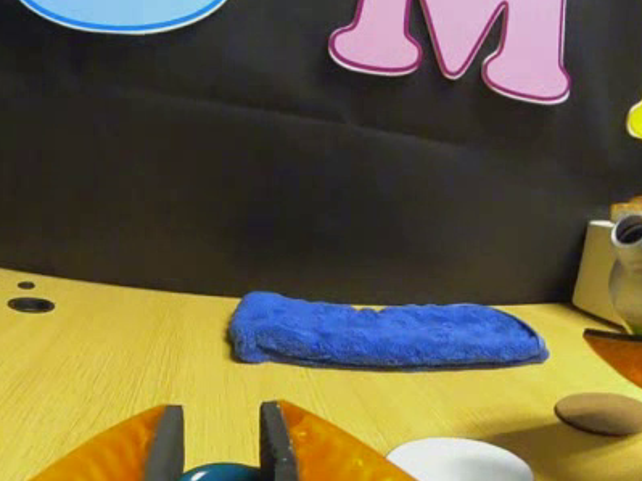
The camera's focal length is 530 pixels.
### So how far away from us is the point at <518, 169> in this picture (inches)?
~29.2 in.

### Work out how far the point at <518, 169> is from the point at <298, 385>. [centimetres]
~50.1 cm.

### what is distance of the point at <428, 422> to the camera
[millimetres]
~401 mm.

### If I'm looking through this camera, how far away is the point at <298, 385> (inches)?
~18.0 in.

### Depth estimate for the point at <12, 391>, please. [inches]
~12.8 in.

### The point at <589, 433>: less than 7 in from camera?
No.

